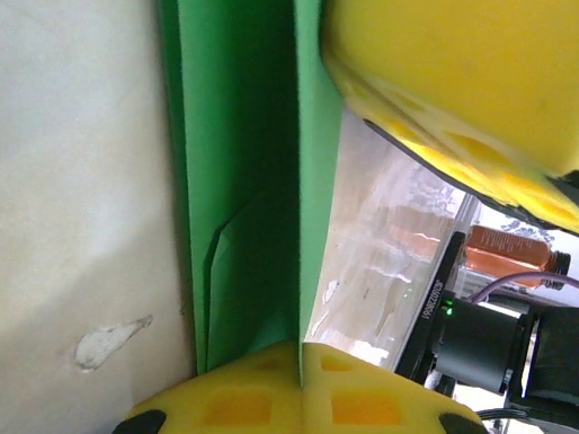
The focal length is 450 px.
Report the point-to-point distance between the upright paper at (243,132) and the point at (419,348). Spell it out. Answer: twelve inches
How far back from the lens is the upright paper at (243,132)? Spell it out. Answer: three inches
Quick one: the point at (419,348) or the point at (383,355), which is farther out from the camera? Answer: the point at (419,348)
Between the point at (226,70) and the point at (383,355), what's the distance? Spell it out. Answer: eight inches
